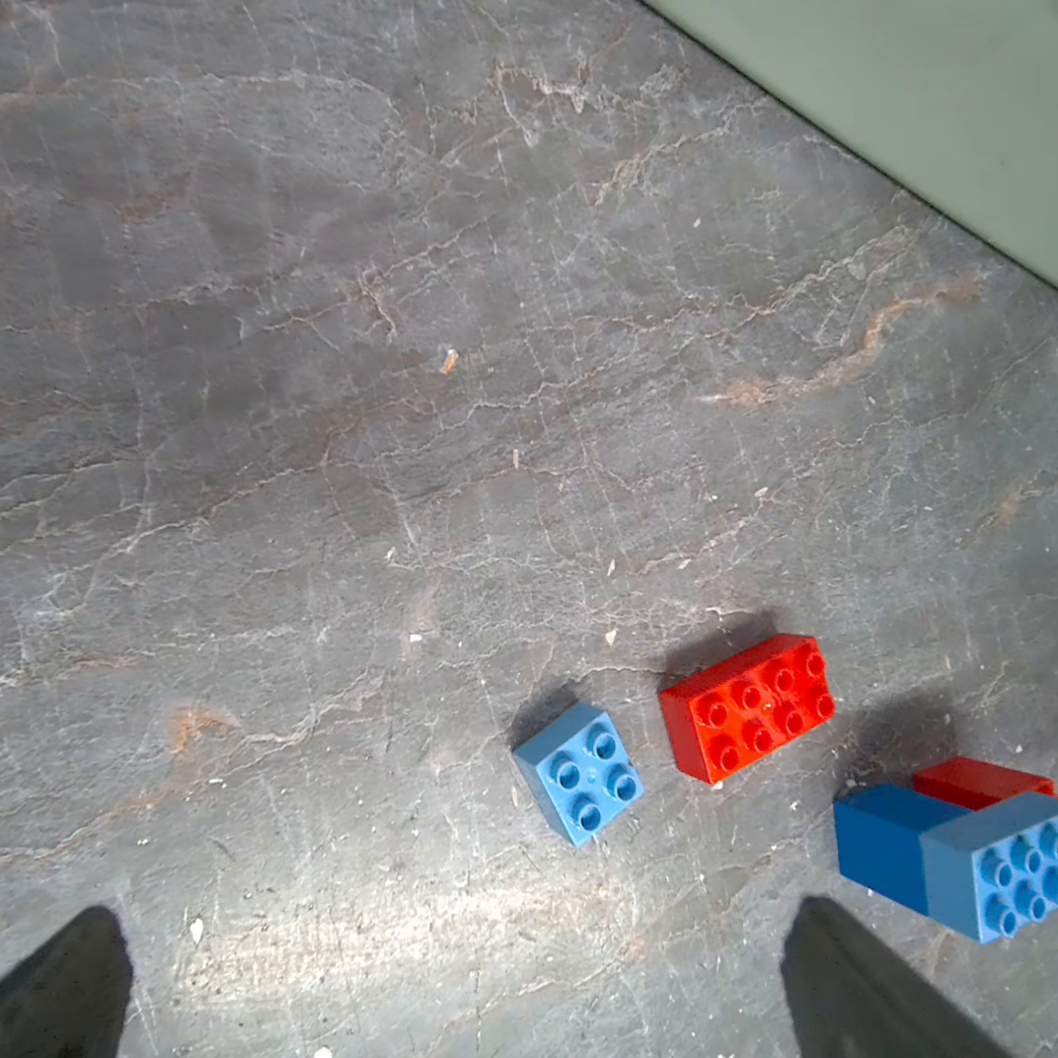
Query: Sweeping across the image from its right edge, which of the light-blue lego brick at (577, 767) or the blue brick at (887, 816) would the gripper draw level with first?
A. the blue brick B. the light-blue lego brick
Result: A.
Query: Is the light-blue lego brick at (577, 767) the wrong answer to 'which is more to the left in this image, the light-blue lego brick at (577, 767) or the blue brick at (887, 816)?'
A. yes B. no
Result: B.
